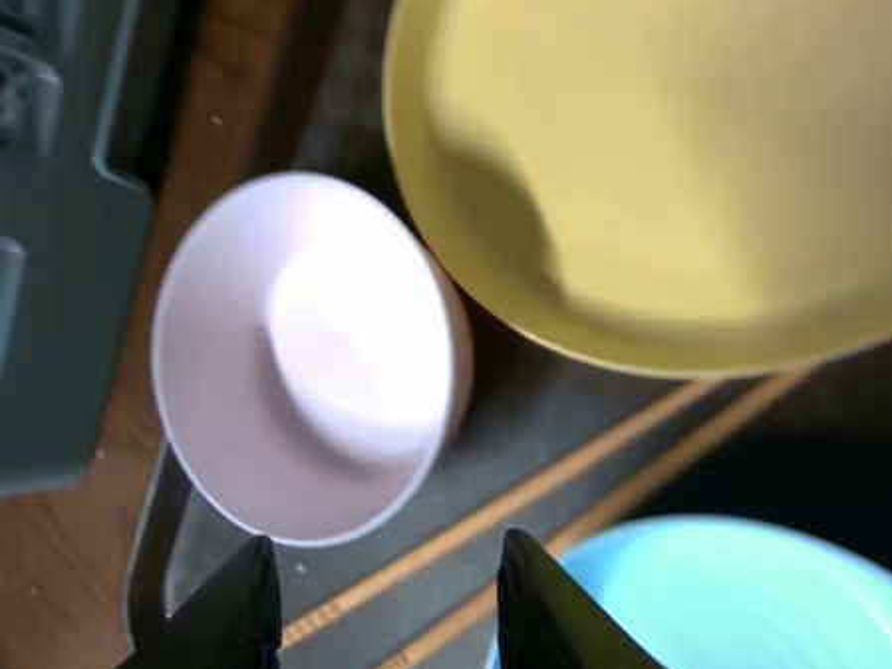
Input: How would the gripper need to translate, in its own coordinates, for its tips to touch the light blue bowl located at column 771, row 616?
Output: It's 112 mm right, 73 mm down and 63 mm forward.
